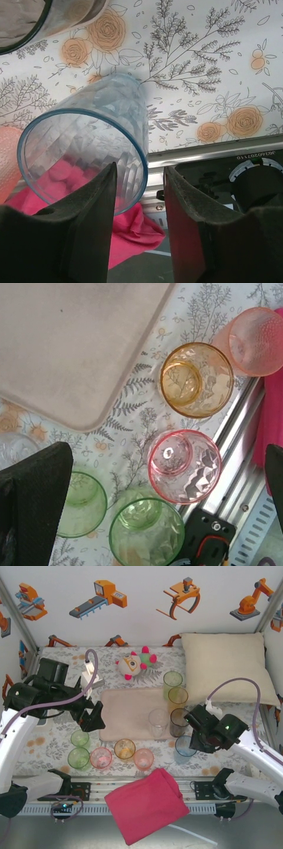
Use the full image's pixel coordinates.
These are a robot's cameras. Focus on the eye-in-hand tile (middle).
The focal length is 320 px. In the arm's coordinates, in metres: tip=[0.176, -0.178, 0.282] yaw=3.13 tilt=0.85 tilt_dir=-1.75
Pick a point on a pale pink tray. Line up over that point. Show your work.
Pale pink tray: at (30, 305)
Where the gripper would land: (131, 418)
Offset right in the picture ≈ -0.125 m
Offset up in the picture ≈ 0.144 m
Picture right, in the arm's axes = (cos(yaw), sin(yaw)) = (cos(3.13), sin(3.13)) = (-1.000, 0.012)
Picture up, in the arm's axes = (-sin(yaw), cos(yaw)) = (-0.012, -1.000)
Move = offset right × picture right + offset up × picture up = -0.125 × (-1.000, 0.012) + 0.144 × (-0.012, -1.000) = (0.123, -0.145) m
Target = tip + move = (0.176, -0.178) + (0.123, -0.145) = (0.299, -0.323) m
Distance to move = √(0.123² + (-0.145)²) = 0.190 m
Lined up to begin with (within 0.02 m)? 0.190 ≥ 0.02, so no
